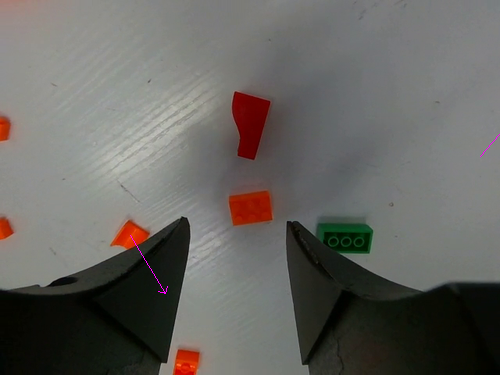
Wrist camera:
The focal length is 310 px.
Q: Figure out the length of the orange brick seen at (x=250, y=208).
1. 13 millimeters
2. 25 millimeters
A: 2
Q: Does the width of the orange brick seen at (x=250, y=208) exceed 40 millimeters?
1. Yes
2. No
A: 2
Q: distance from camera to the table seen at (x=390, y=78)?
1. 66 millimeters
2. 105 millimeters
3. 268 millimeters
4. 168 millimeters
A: 4
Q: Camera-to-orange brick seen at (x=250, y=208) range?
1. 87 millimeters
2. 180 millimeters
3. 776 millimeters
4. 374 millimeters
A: 2
